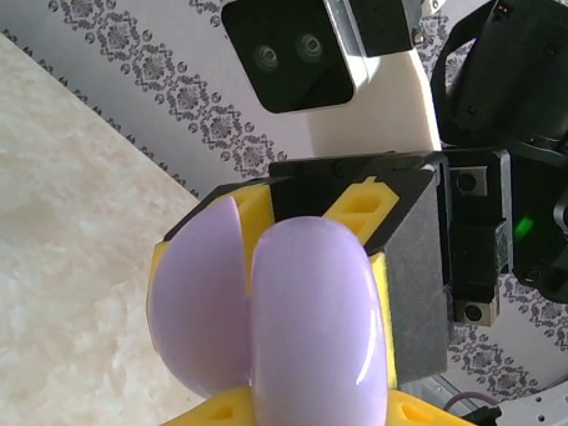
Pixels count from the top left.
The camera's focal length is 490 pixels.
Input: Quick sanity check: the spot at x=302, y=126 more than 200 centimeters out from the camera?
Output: No
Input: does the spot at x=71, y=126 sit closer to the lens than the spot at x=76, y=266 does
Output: No
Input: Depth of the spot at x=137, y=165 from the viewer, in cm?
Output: It's roughly 62.6 centimeters from the lens.
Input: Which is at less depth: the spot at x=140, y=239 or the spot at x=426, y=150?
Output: The spot at x=426, y=150 is nearer.
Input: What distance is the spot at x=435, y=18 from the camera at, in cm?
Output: I'd say 59.1 centimeters.
